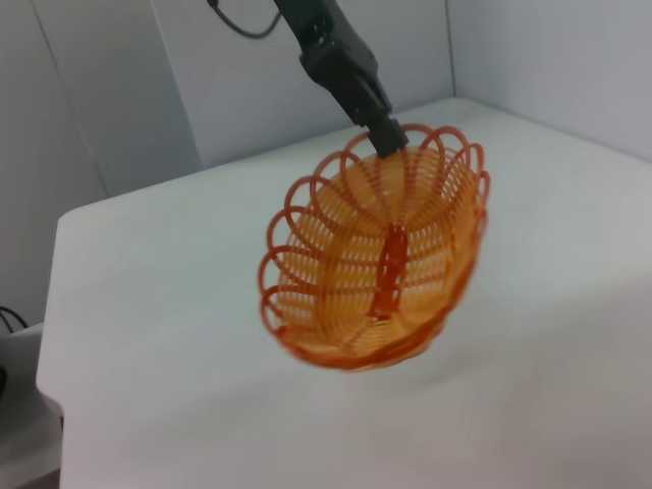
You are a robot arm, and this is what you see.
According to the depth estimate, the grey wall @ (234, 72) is 35.4 inches from the camera.
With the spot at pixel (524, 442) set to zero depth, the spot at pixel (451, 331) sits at 4.1 inches.
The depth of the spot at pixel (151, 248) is 28.2 inches.
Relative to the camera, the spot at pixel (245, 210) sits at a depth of 29.9 inches.
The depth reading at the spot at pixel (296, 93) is 37.0 inches.
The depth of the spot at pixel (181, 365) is 19.9 inches.
